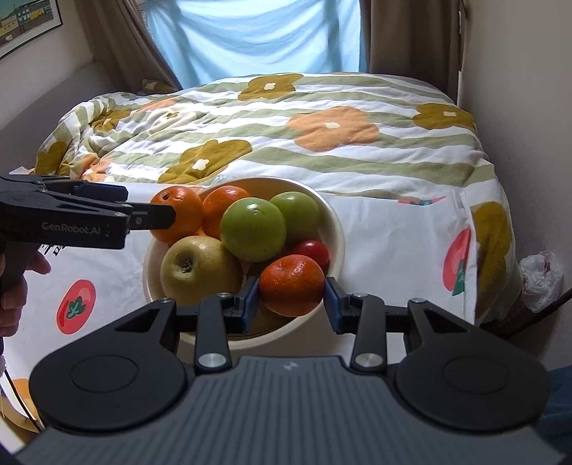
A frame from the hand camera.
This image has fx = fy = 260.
Prompt: Along the viewing direction, how far away is the small dark-orange mandarin at pixel (291,284) (millimetres)? Reply in plain English.
Response: The small dark-orange mandarin at pixel (291,284) has a depth from the camera of 125 millimetres.

Prompt: Camera distance of the cream bowl at pixel (332,222) (millimetres)? Reply in plain English.
Response: In this image, the depth of the cream bowl at pixel (332,222) is roughly 250 millimetres.

Prompt: Distance from camera: which is greater, the small red fruit at pixel (315,250) or pixel (437,33)? Reply in plain English.
Response: Checking the small red fruit at pixel (315,250) against pixel (437,33), the farther from the camera turns out to be pixel (437,33).

Prompt: Give the depth of the striped flower quilt at pixel (286,129) relative to the camera. [millimetres] Reply in plain English.
Response: The range from the camera to the striped flower quilt at pixel (286,129) is 803 millimetres.

Prompt: Estimate how far from the lens pixel (443,74) is. [millimetres] Reply in plain English.
Response: Relative to the camera, pixel (443,74) sits at a depth of 1039 millimetres.

Prompt: Depth of the cloth-covered table at pixel (393,250) from the viewer (millimetres)? Reply in plain English.
Response: The photo places the cloth-covered table at pixel (393,250) at a depth of 258 millimetres.

Prompt: The yellow pear at pixel (200,268) is less than 500 millimetres from camera, true?
Response: Yes.

